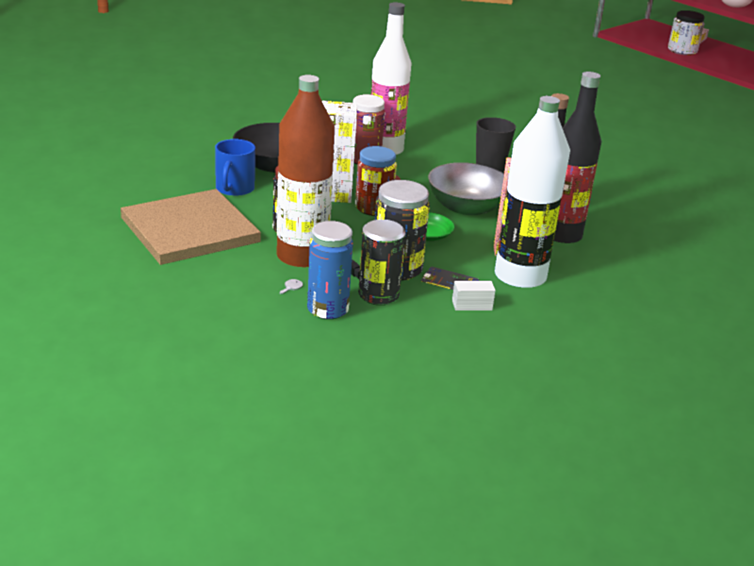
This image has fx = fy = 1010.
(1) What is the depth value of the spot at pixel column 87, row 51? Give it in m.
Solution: From the lens, the spot at pixel column 87, row 51 is about 2.49 m away.
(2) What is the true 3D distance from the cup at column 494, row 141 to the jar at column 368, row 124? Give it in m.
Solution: As the crow flies, the cup at column 494, row 141 to the jar at column 368, row 124 is 0.25 m.
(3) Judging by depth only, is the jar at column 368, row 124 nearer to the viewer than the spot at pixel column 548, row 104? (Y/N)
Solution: N
